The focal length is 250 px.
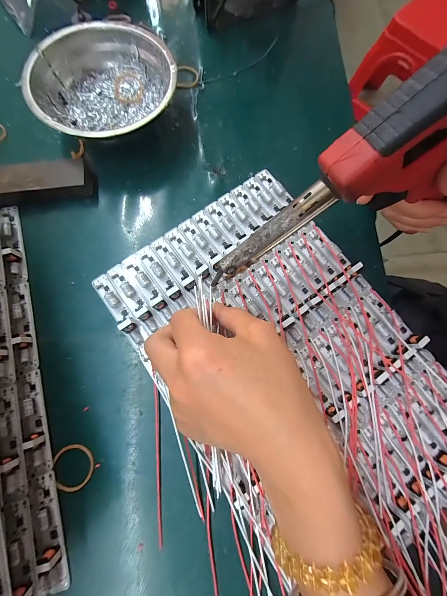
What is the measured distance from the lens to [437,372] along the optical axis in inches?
7.90

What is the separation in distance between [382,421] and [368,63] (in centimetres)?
124.3

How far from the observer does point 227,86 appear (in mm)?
263

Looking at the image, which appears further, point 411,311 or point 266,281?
point 411,311

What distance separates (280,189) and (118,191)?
6.00 inches

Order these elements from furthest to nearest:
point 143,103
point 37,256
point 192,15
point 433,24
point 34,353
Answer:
1. point 433,24
2. point 192,15
3. point 143,103
4. point 37,256
5. point 34,353

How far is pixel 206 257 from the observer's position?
22.0 cm

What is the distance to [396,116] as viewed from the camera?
0.382 ft

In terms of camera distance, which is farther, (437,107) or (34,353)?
(34,353)

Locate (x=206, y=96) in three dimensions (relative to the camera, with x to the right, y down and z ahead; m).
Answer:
(-0.018, -0.212, 0.258)

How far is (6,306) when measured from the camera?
0.20m

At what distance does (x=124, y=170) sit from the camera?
23.5cm

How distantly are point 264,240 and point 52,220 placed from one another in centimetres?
19.9

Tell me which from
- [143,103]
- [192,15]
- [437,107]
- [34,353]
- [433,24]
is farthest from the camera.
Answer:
[433,24]

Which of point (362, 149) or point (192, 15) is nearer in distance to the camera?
point (362, 149)

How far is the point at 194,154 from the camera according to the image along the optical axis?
0.794 feet

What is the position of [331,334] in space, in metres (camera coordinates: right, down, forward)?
(0.091, 0.030, 0.206)

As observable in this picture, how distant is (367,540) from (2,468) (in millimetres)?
217

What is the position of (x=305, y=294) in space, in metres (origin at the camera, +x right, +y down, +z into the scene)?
(0.071, -0.003, 0.213)

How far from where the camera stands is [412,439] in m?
0.19

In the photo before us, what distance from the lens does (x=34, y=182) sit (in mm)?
214

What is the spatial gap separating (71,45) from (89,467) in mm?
370

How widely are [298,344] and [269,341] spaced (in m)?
0.08
